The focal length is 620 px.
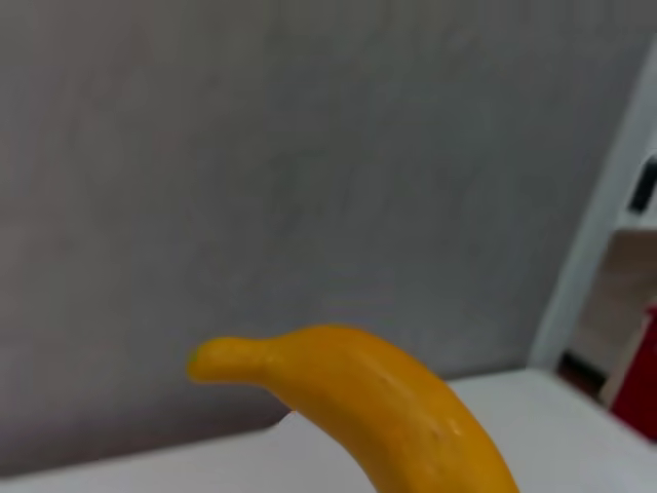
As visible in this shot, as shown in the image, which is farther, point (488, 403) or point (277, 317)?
point (488, 403)

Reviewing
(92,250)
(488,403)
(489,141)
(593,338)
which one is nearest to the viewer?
(92,250)

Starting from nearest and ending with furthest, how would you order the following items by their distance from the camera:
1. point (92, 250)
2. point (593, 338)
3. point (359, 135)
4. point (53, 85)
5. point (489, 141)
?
point (53, 85)
point (92, 250)
point (359, 135)
point (489, 141)
point (593, 338)

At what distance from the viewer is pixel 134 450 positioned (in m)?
0.57

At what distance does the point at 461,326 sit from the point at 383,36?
0.37m

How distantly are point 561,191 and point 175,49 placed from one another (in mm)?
492

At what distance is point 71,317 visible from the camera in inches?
19.20

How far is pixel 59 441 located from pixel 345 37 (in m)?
0.41

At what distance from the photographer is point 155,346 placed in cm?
53.9

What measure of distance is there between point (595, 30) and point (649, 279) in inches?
74.97

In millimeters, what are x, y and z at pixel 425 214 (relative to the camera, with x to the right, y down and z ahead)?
(107, -36, 642)

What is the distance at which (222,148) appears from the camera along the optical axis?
494mm

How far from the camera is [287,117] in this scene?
512 millimetres

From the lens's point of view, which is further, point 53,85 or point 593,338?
point 593,338

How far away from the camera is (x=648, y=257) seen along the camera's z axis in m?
2.21

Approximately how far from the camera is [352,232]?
602mm

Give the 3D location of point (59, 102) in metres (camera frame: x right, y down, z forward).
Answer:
(-0.174, -0.098, 0.419)

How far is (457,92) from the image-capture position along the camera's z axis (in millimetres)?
593

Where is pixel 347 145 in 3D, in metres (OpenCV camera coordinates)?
(0.023, -0.092, 0.554)

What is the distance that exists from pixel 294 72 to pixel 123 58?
13.2 centimetres

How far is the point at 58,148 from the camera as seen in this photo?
43.1 cm

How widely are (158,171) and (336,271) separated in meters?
0.21

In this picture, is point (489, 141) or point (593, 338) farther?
point (593, 338)
